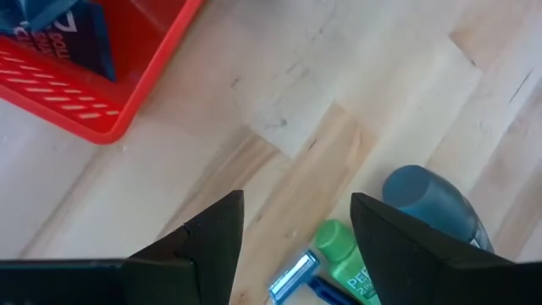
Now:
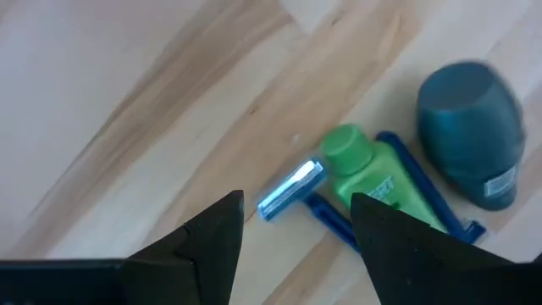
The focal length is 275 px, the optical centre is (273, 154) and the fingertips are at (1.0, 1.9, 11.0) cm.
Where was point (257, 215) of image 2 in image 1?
[271, 300]
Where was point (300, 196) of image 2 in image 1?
[304, 280]
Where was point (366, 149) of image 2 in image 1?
[348, 239]
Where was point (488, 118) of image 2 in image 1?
[436, 205]
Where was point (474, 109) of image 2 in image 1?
[424, 200]
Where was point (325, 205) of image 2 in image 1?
[324, 286]
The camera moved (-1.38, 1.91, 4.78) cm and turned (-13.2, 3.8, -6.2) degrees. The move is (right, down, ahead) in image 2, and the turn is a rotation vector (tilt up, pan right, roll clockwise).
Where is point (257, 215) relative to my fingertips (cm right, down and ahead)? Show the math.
Same point in image 1: (271, 300)
Lens distortion: small
Without the rotation = (271, 300) rotated by (13.2, -3.8, 6.2) degrees = (242, 225)
Shift in x = 242 - 257 = -15 px
Pixels from centre = 242 - 273 = -31 px
Depth = (focal length * move right - pixels from centre * move ahead) / shift = (275 * (-1.38) - (-31) * 4.78) / (-15) = (-379.5 - (-148.18)) / (-15) = -231.32 / (-15) = 15.4 cm
Right of the camera = (x - centre x) * depth / focal length = (257 - 273) * 15.4 / 275 = -0.9 cm
Down from the camera = (y - centre y) * depth / focal length = (215 - 154) * 15.4 / 275 = 3.4 cm
From the fingertips = (right, down, depth) - fingertips = (-0.9, 3.4, 15.4) - (1.0, 1.9, 11.0) = (-1.9, 1.5, 4.4) cm
Between the fingers? no
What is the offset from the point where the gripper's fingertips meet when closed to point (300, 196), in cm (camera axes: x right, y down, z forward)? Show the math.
Same point in image 1: (304, 280)
Lens distortion: small
Without the rotation = (304, 280) rotated by (13.2, -3.8, 6.2) degrees = (275, 211)
Shift in x = 275 - 300 = -25 px
Pixels from centre = 275 - 273 = 2 px
Depth = (focal length * move right - pixels from centre * move ahead) / shift = (275 * (-1.38) - 2 * 4.78) / (-25) = (-379.5 - 9.56) / (-25) = -389.06 / (-25) = 15.6 cm
Right of the camera = (x - centre x) * depth / focal length = (300 - 273) * 15.6 / 275 = 1.5 cm
Down from the camera = (y - centre y) * depth / focal length = (196 - 154) * 15.6 / 275 = 2.4 cm
From the fingertips = (right, down, depth) - fingertips = (1.5, 2.4, 15.6) - (1.0, 1.9, 11.0) = (0.5, 0.5, 4.6) cm
Between the fingers? no
